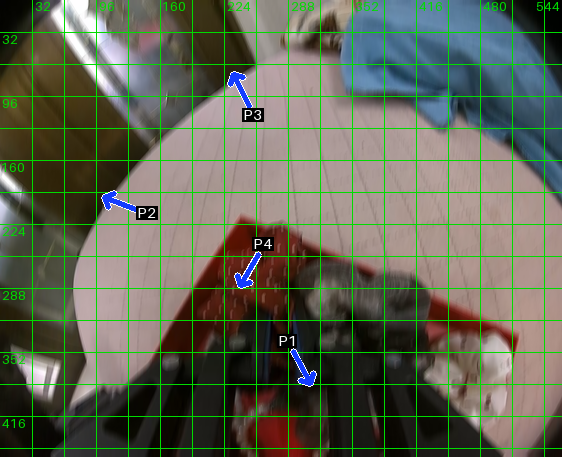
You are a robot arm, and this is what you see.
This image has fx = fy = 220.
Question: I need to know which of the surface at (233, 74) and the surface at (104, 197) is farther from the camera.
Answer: It would be the surface at (233, 74).

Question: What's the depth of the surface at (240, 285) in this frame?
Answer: The camera is 10.9 cm from the surface at (240, 285).

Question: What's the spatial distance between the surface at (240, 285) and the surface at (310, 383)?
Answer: Roughly 6.1 cm.

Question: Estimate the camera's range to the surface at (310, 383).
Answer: Its depth is about 6.2 cm.

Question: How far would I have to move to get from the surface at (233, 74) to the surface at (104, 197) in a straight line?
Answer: I'd say 71.4 cm.

